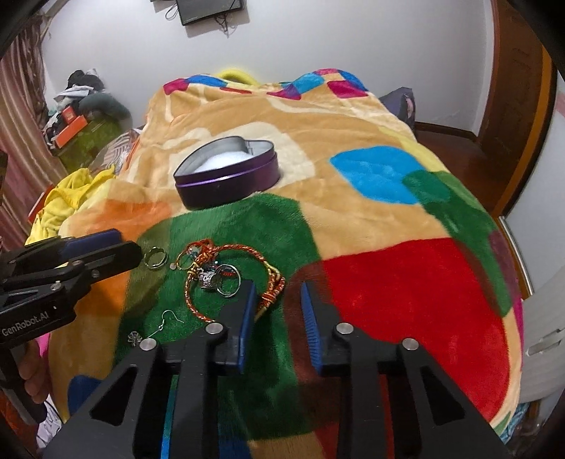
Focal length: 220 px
How much depth separates the spot at (207, 327) from the spot at (367, 82)?
42in farther.

which is nearer, the spot at (382, 127) or the spot at (195, 179)
The spot at (195, 179) sits closer.

Need the camera-distance difference: the spot at (329, 83) minus the spot at (289, 290).
About 17in further away.

Could you tell me how far apart the spot at (390, 287) and the spot at (207, 327) really are?
Looks like 4in.

What distance separates the spot at (329, 83) from the spot at (195, 179)?
Straight line: 25in.

For the log: distance between the spot at (382, 127) and the spot at (289, 290)?
Estimated: 11in.

If I'm looking through this camera, how far away is the spot at (390, 287)?
4in, roughly.

